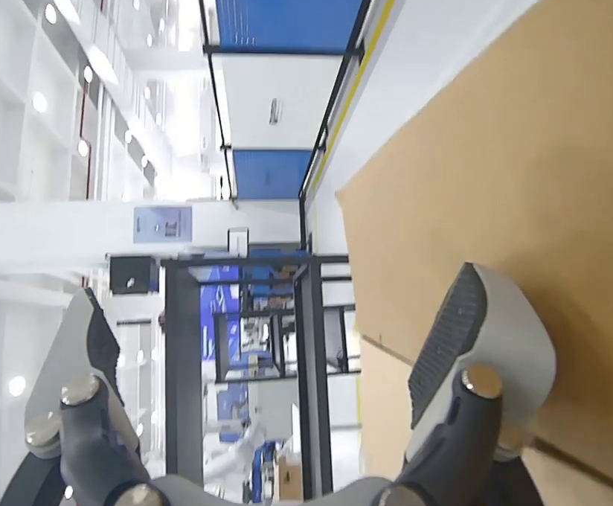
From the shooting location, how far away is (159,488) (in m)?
0.06

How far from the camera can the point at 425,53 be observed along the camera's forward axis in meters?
1.80

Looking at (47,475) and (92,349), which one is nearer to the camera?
(47,475)

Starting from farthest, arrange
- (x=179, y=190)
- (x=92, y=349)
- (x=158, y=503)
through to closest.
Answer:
(x=179, y=190), (x=92, y=349), (x=158, y=503)

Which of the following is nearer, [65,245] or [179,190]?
[65,245]

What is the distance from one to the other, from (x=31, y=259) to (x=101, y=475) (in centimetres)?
440.9

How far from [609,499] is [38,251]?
4.45m

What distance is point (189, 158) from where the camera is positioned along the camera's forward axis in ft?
16.67

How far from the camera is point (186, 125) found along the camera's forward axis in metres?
5.08

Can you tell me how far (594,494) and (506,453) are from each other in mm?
37

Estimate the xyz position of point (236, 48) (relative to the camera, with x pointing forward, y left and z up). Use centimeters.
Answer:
(253.3, 50.8, 142.4)

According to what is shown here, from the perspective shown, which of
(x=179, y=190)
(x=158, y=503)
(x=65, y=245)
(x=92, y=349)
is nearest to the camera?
(x=158, y=503)

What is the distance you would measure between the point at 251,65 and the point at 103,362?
294.2cm

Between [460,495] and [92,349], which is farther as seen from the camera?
[92,349]

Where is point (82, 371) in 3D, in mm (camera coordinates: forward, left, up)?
(83, 54, -29)

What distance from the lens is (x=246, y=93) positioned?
2.94 meters

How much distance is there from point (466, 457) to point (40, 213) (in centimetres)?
453.3

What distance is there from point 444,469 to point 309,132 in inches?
139.89

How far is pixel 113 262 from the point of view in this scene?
3665 millimetres

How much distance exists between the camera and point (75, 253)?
3616mm

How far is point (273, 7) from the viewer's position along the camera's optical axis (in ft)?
7.41

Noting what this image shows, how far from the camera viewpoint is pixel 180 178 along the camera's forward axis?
5.06m

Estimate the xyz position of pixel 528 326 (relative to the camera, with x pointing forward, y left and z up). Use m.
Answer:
(0.081, -0.048, -0.017)
